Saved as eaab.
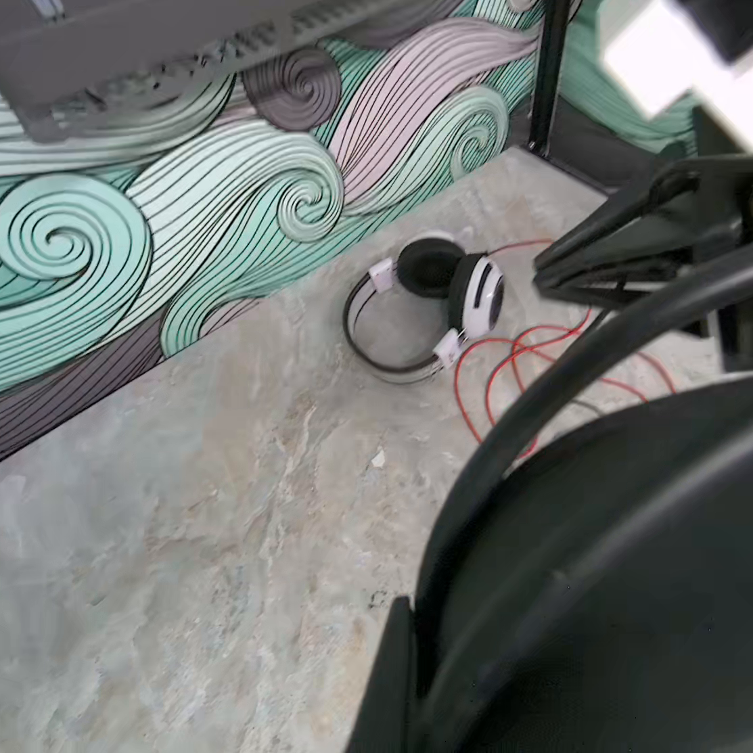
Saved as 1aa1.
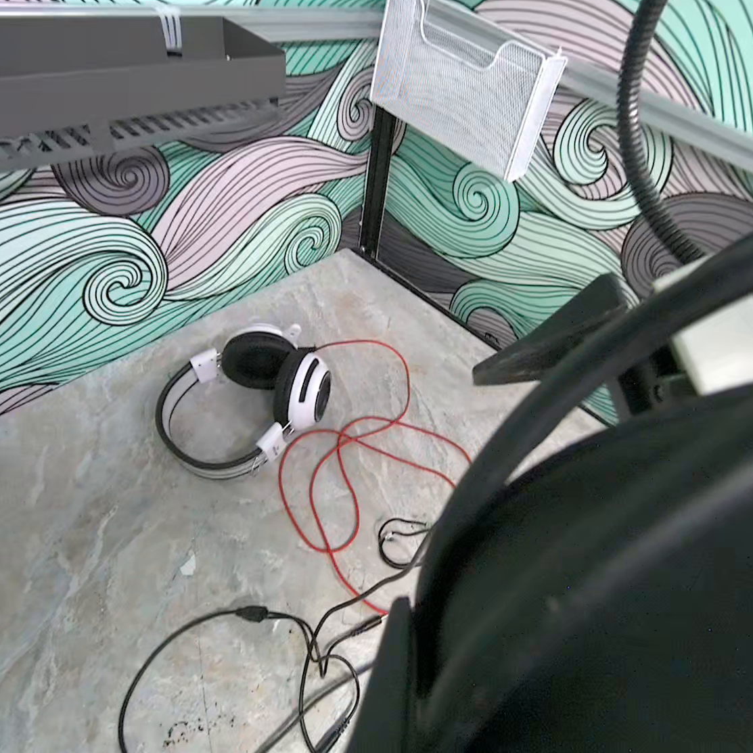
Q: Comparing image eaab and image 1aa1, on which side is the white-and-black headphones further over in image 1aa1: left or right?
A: left
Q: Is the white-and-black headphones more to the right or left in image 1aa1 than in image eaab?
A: left
